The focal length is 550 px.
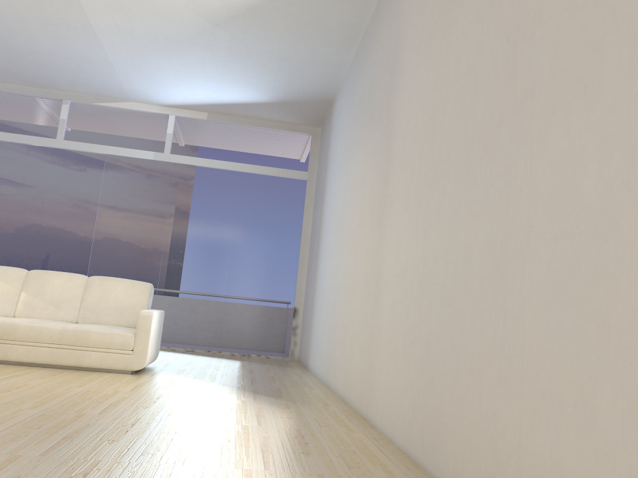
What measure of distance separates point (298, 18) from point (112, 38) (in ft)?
7.58

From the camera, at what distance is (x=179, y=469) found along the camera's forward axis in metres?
2.17

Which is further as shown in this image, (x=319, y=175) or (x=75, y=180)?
(x=75, y=180)

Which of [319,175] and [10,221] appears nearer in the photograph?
[319,175]

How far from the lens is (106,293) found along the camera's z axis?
5.47 meters

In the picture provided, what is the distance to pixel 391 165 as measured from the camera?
382cm

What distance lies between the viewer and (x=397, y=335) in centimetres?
322

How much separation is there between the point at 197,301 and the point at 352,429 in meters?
5.13

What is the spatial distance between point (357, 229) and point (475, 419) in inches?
110

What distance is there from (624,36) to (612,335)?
0.78m

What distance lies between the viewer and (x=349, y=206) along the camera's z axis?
5.31m

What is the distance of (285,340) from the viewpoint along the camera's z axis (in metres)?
8.18

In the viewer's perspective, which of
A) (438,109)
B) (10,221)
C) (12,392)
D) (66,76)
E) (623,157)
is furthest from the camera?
(10,221)

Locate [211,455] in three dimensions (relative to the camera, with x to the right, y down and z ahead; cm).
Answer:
(-47, 95, 243)

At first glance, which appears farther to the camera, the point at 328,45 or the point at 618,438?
the point at 328,45

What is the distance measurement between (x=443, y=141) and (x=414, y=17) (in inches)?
51.2

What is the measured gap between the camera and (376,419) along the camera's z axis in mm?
3467

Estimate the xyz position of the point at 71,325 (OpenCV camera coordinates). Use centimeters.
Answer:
(-220, 76, 490)

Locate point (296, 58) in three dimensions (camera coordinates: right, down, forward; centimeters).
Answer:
(-26, -209, 637)

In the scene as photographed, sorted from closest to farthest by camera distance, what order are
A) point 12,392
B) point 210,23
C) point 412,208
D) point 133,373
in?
point 412,208
point 12,392
point 133,373
point 210,23

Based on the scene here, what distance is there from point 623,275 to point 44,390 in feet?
11.6

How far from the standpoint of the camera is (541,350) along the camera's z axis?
1680mm

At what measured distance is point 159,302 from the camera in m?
8.00
